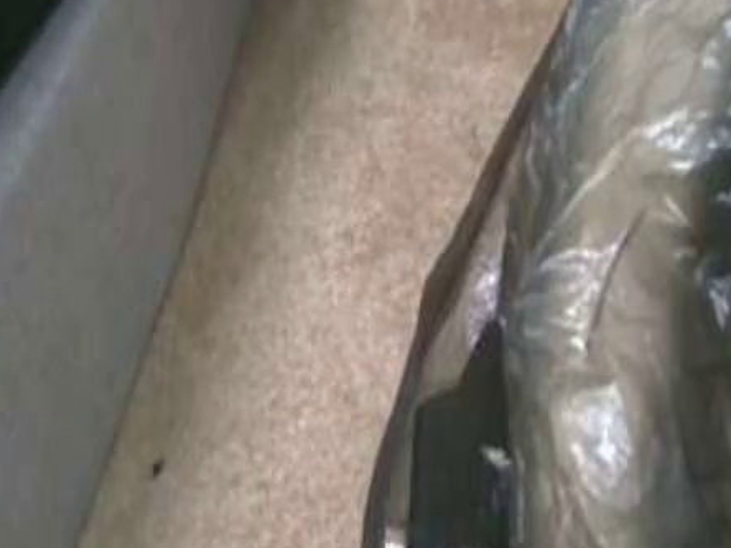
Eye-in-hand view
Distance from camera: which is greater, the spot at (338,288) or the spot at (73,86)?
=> The spot at (338,288)
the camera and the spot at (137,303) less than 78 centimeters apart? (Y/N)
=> Y
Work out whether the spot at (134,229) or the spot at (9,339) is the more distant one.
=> The spot at (134,229)
